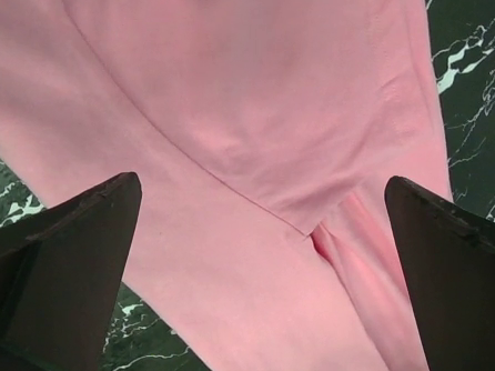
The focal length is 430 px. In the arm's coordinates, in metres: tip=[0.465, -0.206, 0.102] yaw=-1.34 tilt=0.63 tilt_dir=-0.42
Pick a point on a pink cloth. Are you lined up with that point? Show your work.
Pink cloth: at (205, 30)
Where the gripper would land if lowered straight down: (197, 115)
Gap right in the picture ≈ 0.007 m
Gap up in the picture ≈ 0.043 m
Picture right, in the arm's axes = (cos(yaw), sin(yaw)) = (cos(-1.34), sin(-1.34)) = (0.229, -0.973)
Picture up, in the arm's axes = (-sin(yaw), cos(yaw)) = (0.973, 0.229)
Move = gap right · picture right + gap up · picture up = 0.007 · (0.229, -0.973) + 0.043 · (0.973, 0.229) = (0.043, 0.003) m
New position = tip + move = (0.465, -0.206) + (0.043, 0.003) = (0.508, -0.203) m
Distance to move = √(0.043² + 0.003²) = 0.043 m
Lined up (within 0.02 m)? 0.043 ≥ 0.02, so no
